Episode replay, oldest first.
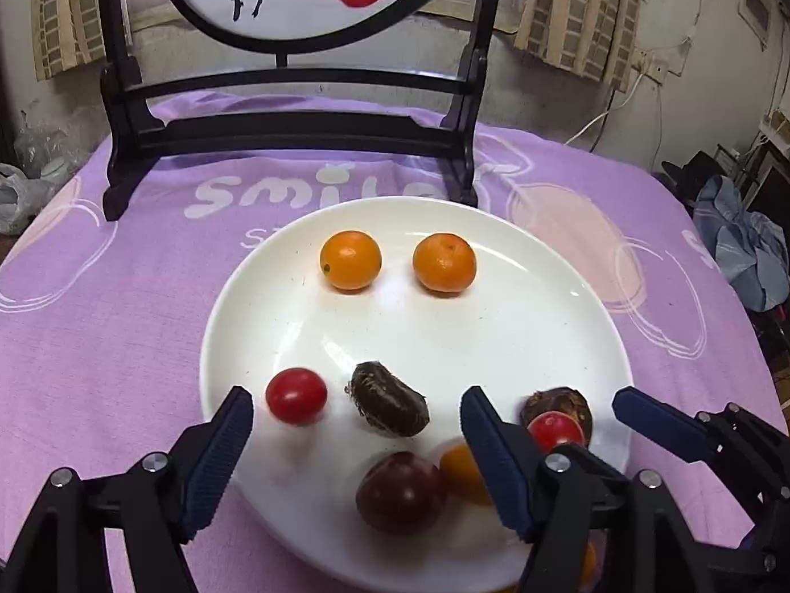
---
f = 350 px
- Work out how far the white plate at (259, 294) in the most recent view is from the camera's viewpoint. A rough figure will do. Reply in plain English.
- Seen from the camera, the white plate at (259, 294) in the most recent view lies at a depth of 0.21 m.
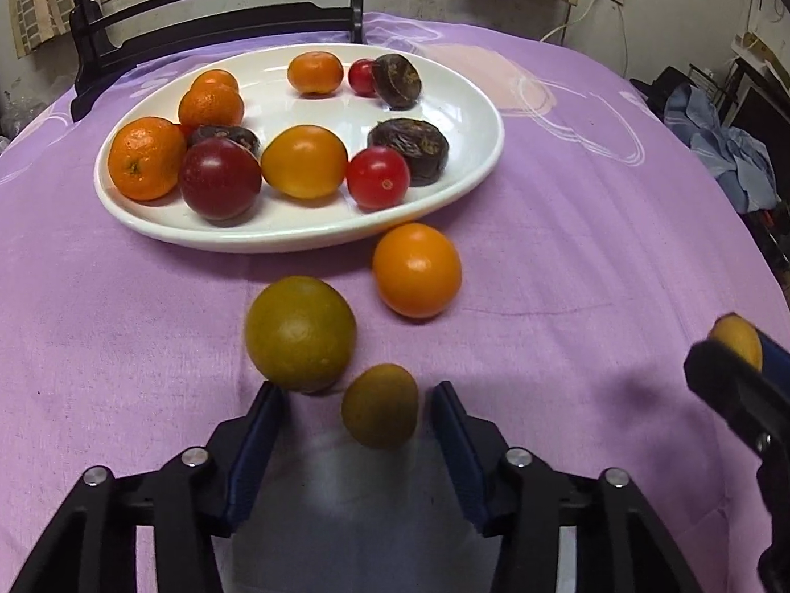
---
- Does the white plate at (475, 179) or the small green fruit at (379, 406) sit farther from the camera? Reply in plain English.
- Checking the white plate at (475, 179) against the small green fruit at (379, 406), the farther from the camera turns out to be the white plate.
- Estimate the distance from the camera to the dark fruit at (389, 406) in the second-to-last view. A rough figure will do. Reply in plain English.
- The distance between the lens and the dark fruit at (389, 406) in the second-to-last view is 0.16 m.
